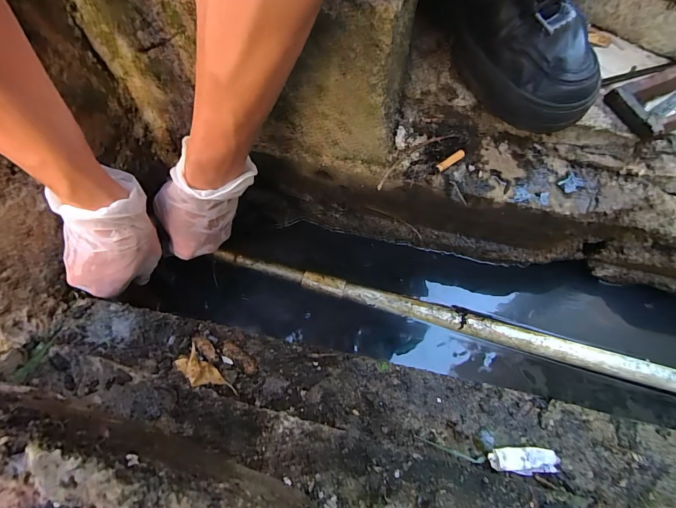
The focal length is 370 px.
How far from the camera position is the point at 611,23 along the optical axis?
0.37 meters

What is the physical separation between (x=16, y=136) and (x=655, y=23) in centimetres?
52.5

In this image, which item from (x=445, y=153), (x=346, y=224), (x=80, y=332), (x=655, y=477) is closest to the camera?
(x=655, y=477)

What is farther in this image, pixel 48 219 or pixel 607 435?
pixel 48 219

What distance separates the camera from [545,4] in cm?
29.5

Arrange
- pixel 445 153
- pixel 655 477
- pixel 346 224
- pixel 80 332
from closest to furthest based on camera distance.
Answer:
pixel 655 477, pixel 80 332, pixel 445 153, pixel 346 224

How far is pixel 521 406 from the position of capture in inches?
10.84

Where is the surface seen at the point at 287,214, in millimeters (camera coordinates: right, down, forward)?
(-65, -50, 474)

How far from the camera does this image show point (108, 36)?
11.84 inches

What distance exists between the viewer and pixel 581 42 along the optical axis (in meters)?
0.29

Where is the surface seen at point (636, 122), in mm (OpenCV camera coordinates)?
(261, -115, 320)

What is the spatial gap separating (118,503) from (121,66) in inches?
13.51

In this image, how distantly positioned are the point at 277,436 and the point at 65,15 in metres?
0.35

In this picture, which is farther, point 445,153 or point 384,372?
point 445,153

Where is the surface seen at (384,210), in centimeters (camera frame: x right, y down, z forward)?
(5.4, -5.0, 42.5)

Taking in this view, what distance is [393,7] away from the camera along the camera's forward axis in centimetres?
22.6

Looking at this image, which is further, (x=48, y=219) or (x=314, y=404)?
(x=48, y=219)

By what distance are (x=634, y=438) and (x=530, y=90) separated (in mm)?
280

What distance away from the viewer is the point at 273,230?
0.48 m

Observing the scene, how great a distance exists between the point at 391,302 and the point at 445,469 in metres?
0.21

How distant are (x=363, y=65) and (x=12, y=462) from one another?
0.922ft

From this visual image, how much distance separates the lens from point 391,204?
408mm

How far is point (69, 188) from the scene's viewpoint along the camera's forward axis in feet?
0.79
